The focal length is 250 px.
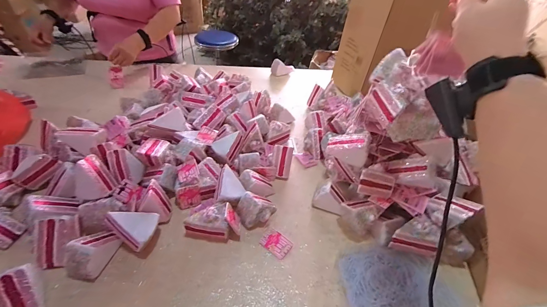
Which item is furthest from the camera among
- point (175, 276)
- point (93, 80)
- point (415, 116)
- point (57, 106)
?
point (93, 80)

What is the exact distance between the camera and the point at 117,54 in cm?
84.2

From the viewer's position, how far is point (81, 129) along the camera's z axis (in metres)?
0.588

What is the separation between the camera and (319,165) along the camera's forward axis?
0.717 metres

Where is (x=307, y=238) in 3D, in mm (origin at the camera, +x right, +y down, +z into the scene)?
(72, 184, 545)

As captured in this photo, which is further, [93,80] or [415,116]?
[93,80]

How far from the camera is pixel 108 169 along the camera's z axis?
549mm

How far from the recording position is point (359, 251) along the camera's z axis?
0.517 m

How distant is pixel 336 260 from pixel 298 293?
10.0cm

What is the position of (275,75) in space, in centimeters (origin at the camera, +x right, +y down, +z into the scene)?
(0.7, -34.0, 110.3)

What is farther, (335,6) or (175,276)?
(335,6)

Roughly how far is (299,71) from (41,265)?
1.071 m

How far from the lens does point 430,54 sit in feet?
1.183

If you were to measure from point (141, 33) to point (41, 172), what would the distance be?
59.4 centimetres

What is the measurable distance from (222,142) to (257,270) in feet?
1.082

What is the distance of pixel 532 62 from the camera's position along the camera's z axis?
0.227 metres

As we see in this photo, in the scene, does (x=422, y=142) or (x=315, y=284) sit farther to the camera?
(x=422, y=142)

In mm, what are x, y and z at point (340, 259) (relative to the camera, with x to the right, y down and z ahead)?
(134, 212, 506)

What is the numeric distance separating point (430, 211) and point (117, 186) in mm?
657

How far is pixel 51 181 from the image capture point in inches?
21.59

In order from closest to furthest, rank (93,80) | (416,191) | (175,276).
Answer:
(175,276), (416,191), (93,80)

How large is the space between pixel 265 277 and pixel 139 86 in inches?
34.06

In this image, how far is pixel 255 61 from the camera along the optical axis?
8.069ft
